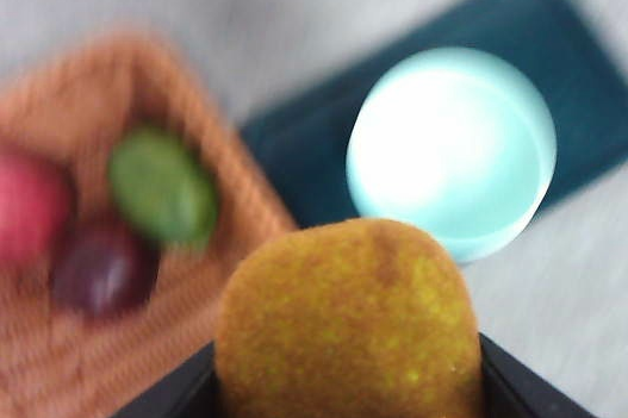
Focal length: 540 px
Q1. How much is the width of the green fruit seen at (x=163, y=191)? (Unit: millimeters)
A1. 53mm

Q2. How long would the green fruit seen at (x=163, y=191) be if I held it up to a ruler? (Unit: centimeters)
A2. 8cm

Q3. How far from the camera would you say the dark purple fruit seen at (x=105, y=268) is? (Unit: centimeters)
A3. 30cm

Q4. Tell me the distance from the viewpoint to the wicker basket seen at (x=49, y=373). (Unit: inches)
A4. 13in

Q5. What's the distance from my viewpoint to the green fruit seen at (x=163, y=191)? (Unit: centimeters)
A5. 31cm

